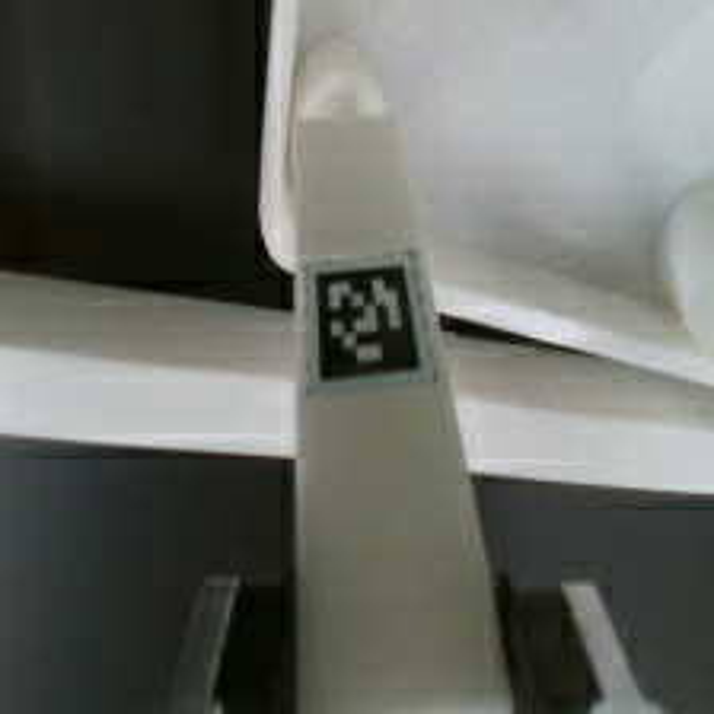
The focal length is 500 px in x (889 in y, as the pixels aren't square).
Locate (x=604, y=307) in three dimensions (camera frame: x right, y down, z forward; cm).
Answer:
(10.5, -1.1, 21.9)

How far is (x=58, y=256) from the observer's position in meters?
0.19

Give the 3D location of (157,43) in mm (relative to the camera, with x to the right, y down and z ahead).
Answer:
(-70, -60, 174)

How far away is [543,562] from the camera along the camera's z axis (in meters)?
0.28

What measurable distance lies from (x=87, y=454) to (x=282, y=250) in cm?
10.6

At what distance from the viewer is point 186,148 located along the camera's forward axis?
18.5 centimetres

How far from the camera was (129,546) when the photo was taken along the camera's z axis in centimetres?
23.0

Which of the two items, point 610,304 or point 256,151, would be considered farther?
point 610,304

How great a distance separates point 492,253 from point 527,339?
0.109 feet

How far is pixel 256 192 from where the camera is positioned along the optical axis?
194mm

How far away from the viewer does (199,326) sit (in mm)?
191

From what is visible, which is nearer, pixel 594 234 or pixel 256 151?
pixel 256 151

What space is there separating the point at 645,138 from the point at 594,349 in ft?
0.18

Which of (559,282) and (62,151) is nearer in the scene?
(62,151)

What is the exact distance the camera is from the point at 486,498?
25.6 centimetres

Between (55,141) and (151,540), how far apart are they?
105mm

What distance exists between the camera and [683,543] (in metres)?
0.29

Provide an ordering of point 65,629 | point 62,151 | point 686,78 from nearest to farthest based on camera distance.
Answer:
point 62,151 < point 686,78 < point 65,629

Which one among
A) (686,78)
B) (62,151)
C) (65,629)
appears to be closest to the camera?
(62,151)

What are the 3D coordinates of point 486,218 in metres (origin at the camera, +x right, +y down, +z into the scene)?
(0.052, -0.031, 0.210)

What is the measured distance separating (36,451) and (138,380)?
0.226ft

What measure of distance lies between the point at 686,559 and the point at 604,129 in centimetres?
17.1

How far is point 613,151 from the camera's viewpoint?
8.26 inches
